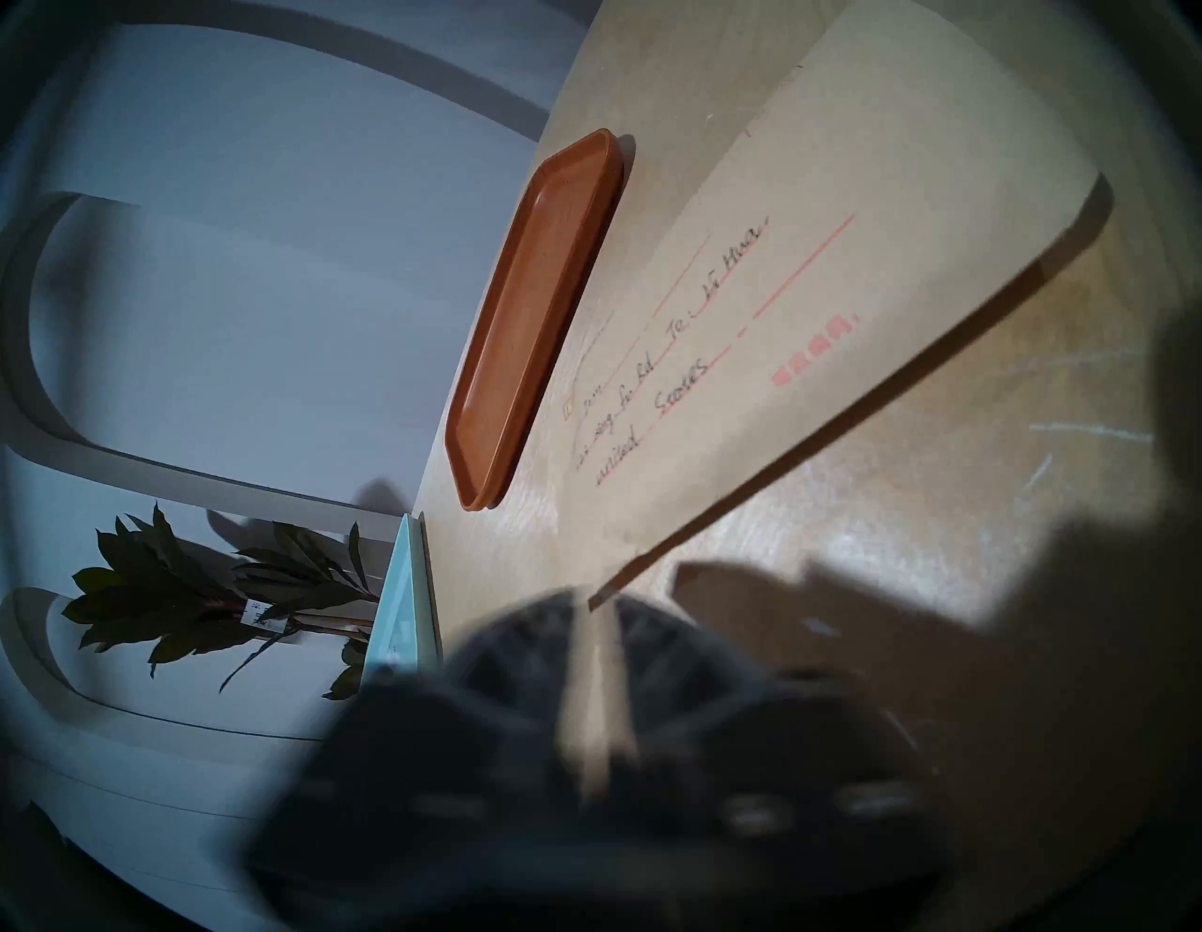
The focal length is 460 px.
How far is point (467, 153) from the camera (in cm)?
114.2
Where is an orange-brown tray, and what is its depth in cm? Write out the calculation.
Location: (561, 221)
Opposite edges: (457, 492), (595, 132)
Span in pixels = √((595 − 457)² + (492 − 132)²) = 386 px
Actual span ≈ 24.7 cm
Distance = focal length × actual span / span in pixels = 460 × 24.7 / 386 = 29.4 cm
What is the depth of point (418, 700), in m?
0.071
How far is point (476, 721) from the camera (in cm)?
6.7
